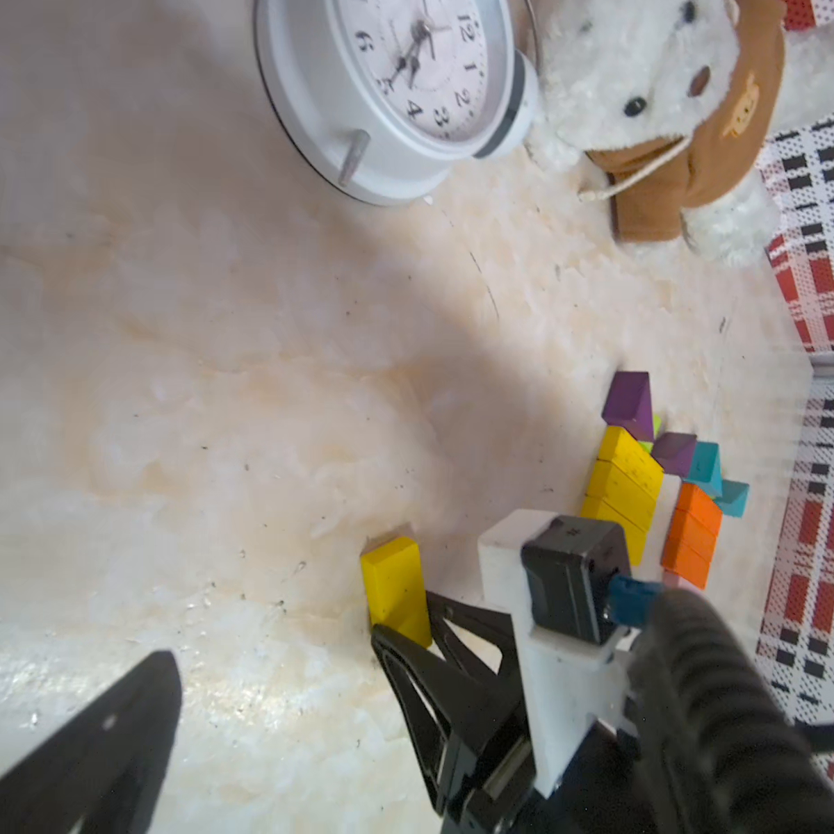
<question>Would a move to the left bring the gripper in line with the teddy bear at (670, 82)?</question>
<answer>nope</answer>
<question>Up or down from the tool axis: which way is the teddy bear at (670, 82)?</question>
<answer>Move the gripper up.</answer>
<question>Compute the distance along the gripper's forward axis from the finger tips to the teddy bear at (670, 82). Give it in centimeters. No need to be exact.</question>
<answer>25 centimeters more.</answer>
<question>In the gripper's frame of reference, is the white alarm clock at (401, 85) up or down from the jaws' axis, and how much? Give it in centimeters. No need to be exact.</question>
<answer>Move the gripper 11 centimeters up.</answer>
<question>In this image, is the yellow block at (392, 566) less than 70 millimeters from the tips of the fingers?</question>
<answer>nope</answer>
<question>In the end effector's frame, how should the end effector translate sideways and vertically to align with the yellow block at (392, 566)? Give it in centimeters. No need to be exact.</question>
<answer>Go 1 centimeter left and 10 centimeters down.</answer>
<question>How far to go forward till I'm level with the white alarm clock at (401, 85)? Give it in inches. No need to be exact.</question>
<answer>7 inches or so.</answer>
